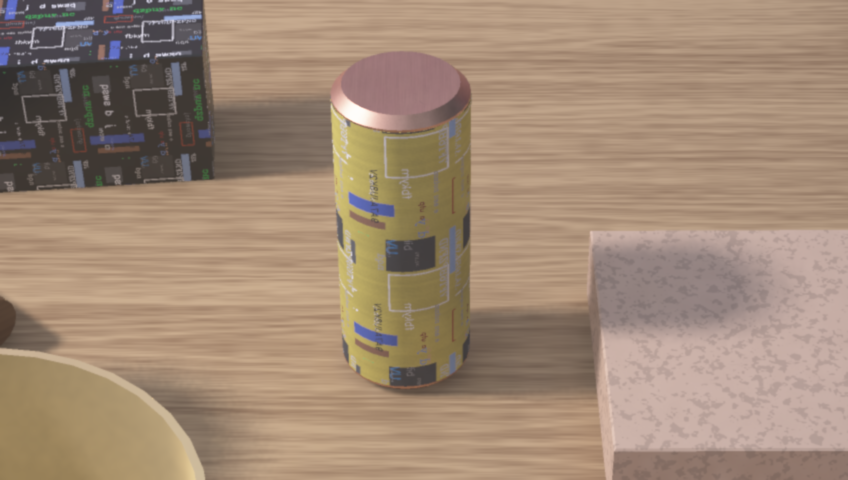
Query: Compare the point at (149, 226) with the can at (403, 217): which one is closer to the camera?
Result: the can at (403, 217)
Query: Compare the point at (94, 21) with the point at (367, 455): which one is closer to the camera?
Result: the point at (367, 455)
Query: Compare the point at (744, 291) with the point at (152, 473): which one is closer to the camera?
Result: the point at (152, 473)
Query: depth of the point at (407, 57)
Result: 70.5 cm
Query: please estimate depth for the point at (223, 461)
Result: 72.1 cm
